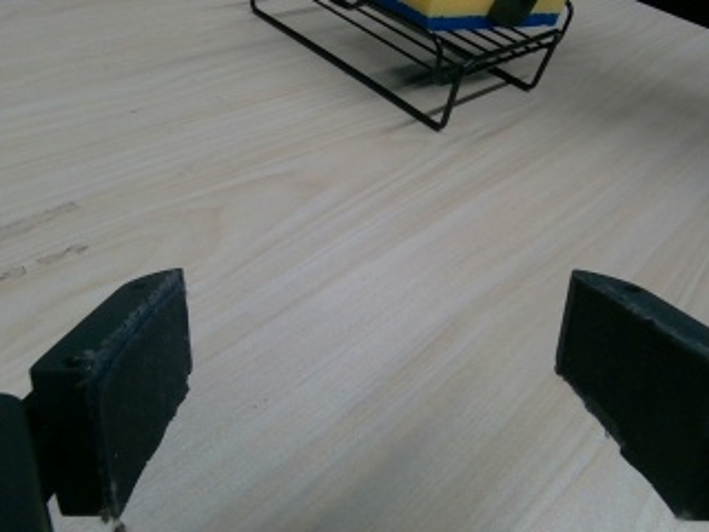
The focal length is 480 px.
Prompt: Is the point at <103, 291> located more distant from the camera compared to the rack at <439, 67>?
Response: No

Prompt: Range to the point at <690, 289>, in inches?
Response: 9.4 inches

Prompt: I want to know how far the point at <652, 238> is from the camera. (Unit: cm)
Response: 26.0 centimetres

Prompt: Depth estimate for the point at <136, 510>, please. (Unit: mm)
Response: 134 millimetres

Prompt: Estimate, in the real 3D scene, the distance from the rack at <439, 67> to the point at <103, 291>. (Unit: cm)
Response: 23.2 centimetres

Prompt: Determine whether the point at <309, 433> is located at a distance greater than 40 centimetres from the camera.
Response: No

